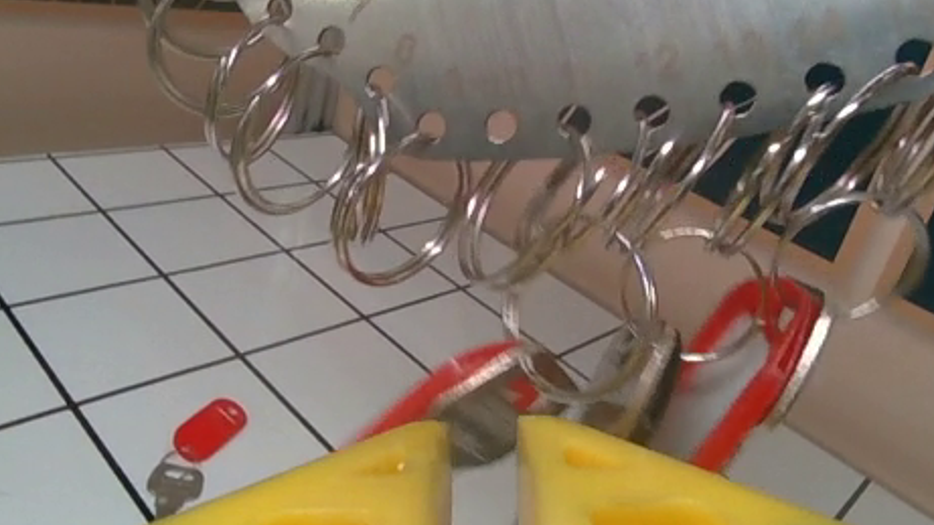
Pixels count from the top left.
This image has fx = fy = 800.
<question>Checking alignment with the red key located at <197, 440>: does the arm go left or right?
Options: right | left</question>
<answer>left</answer>
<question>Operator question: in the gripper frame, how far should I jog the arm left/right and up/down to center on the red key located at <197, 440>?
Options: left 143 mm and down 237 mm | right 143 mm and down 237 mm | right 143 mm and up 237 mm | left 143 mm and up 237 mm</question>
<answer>left 143 mm and down 237 mm</answer>
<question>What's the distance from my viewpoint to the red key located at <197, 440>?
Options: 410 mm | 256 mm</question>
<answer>410 mm</answer>
